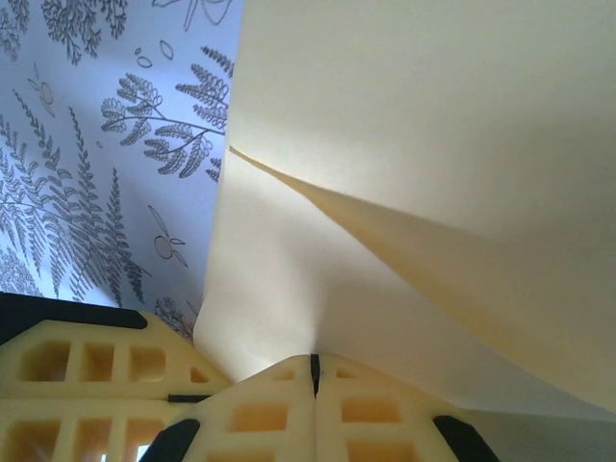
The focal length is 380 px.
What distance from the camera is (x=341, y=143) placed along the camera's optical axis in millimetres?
72

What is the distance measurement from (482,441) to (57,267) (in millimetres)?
192

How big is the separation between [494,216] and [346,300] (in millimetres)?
36

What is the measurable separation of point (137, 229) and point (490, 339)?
0.110 metres

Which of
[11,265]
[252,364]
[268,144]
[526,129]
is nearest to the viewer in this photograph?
[526,129]

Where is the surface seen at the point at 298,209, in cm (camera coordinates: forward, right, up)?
(8.2, -0.3, 0.5)

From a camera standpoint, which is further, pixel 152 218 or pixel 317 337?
pixel 152 218

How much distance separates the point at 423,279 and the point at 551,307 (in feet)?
0.068

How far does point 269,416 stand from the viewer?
2.80 inches

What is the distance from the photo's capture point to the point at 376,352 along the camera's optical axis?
0.082 meters

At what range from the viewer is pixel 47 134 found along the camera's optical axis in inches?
5.62

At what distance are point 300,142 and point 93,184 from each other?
9.4cm

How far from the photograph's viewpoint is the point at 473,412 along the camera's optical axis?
73mm

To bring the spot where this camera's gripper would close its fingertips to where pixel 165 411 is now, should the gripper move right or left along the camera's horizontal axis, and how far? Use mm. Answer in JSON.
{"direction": "left", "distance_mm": 39}

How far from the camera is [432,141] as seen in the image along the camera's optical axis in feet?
0.206

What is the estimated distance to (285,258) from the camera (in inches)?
3.48

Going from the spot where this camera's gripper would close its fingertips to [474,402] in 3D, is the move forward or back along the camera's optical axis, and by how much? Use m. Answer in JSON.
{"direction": "back", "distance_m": 0.022}

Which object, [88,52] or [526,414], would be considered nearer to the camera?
[526,414]

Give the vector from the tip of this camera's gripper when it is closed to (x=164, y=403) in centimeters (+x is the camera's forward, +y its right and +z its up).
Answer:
(0.5, -4.0, -1.0)

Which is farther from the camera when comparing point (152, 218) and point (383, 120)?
point (152, 218)

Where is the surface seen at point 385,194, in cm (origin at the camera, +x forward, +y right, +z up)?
(7.0, 1.4, 0.7)

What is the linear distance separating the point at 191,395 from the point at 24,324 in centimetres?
4.5

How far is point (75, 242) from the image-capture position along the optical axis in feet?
0.517

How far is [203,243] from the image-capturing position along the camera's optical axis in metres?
0.107

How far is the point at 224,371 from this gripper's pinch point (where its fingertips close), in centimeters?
3.7

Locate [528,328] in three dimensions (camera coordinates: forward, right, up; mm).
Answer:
(62, 37, -16)

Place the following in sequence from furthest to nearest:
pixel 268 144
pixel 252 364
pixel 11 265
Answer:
pixel 11 265
pixel 252 364
pixel 268 144
